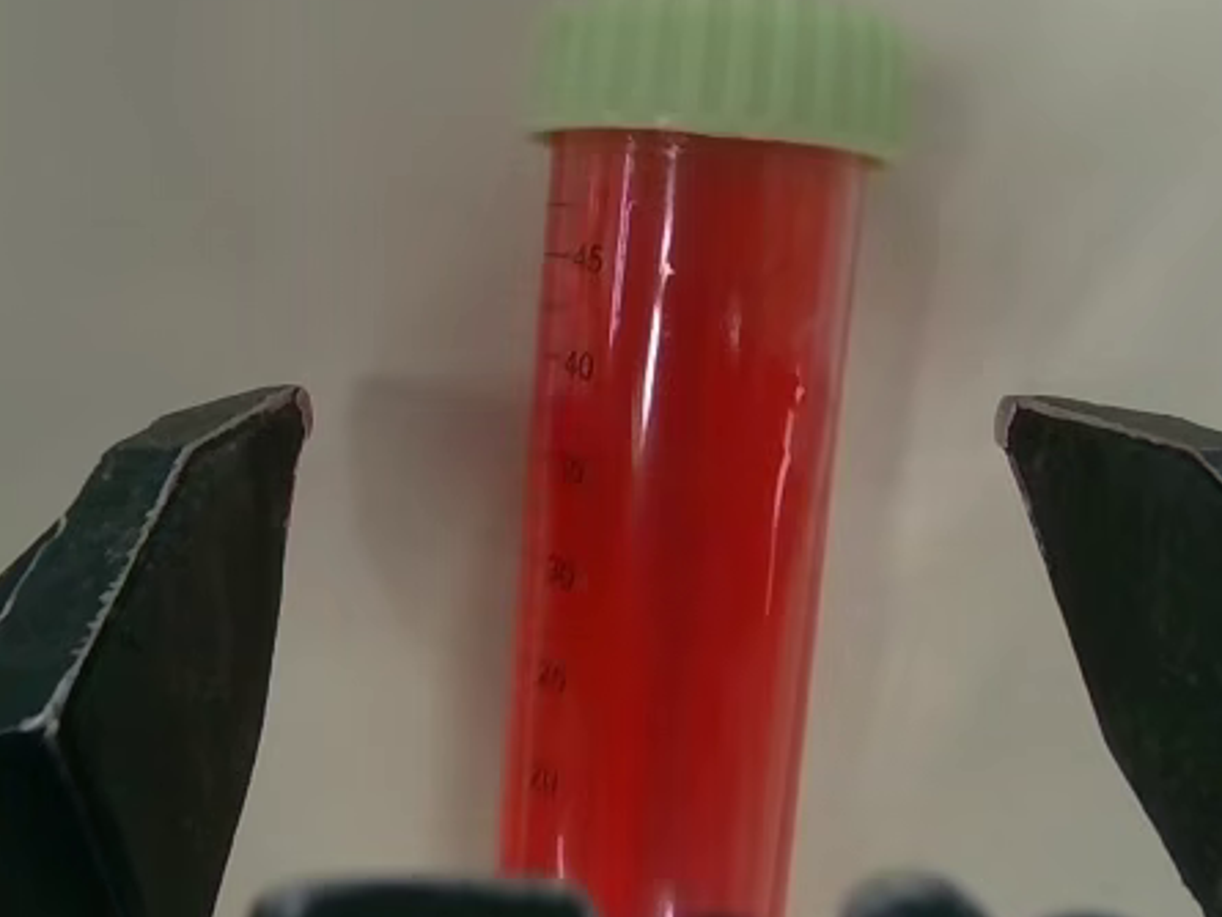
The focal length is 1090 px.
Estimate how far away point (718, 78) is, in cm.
9.8
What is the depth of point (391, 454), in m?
0.13
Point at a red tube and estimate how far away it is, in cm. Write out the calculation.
Pixel: (682, 528)
Opposite edges: (527, 469), (826, 483)
Size in pixels = sqrt((826 - 527)**2 + (483 - 469)**2) = 299 px
Real size ~ 3.1 cm
Depth = focal length * real size / size in pixels = 1090 * 3.1 / 299 = 11.3 cm
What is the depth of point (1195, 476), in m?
0.07
